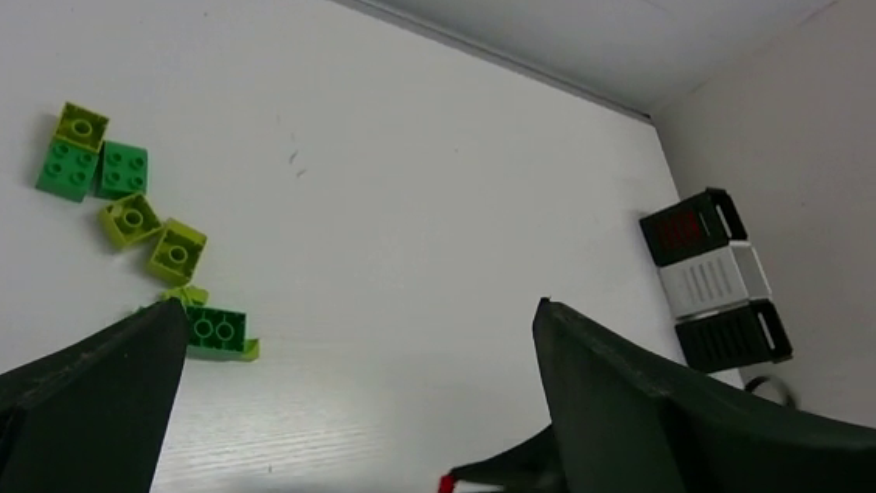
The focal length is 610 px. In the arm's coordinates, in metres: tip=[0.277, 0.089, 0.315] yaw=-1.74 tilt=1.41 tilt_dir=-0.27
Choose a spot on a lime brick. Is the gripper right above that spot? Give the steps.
Lime brick: at (128, 220)
Going straight down, the gripper lands at: (102, 475)
Error right in the picture ≈ -0.021 m, ignoring height (the point only appears right of the landing spot because of the viewpoint)
Error up in the picture ≈ 0.172 m
Picture right, in the arm's axes = (cos(yaw), sin(yaw)) = (cos(-1.74), sin(-1.74)) = (-0.168, -0.986)
Picture up, in the arm's axes = (-sin(yaw), cos(yaw)) = (0.986, -0.168)
Move = error right * picture right + error up * picture up = -0.021 * (-0.168, -0.986) + 0.172 * (0.986, -0.168) = (0.173, -0.008) m
Target = tip + move = (0.277, 0.089) + (0.173, -0.008) = (0.450, 0.081) m
Distance to move = sqrt(0.173^2 + (-0.008)^2) = 0.173 m
Lined up (within 0.02 m)? 0.173 >= 0.02, so no
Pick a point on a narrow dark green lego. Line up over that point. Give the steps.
Narrow dark green lego: at (66, 173)
Going straight down, the gripper lands at: (102, 475)
Error right in the picture ≈ -0.069 m
Error up in the picture ≈ 0.189 m
Picture right, in the arm's axes = (cos(yaw), sin(yaw)) = (cos(-1.74), sin(-1.74)) = (-0.168, -0.986)
Picture up, in the arm's axes = (-sin(yaw), cos(yaw)) = (0.986, -0.168)
Move = error right * picture right + error up * picture up = -0.069 * (-0.168, -0.986) + 0.189 * (0.986, -0.168) = (0.198, 0.036) m
Target = tip + move = (0.277, 0.089) + (0.198, 0.036) = (0.475, 0.125) m
Distance to move = sqrt(0.198^2 + 0.036^2) = 0.201 m
Lined up to begin with (within 0.02 m)? 0.201 >= 0.02, so no
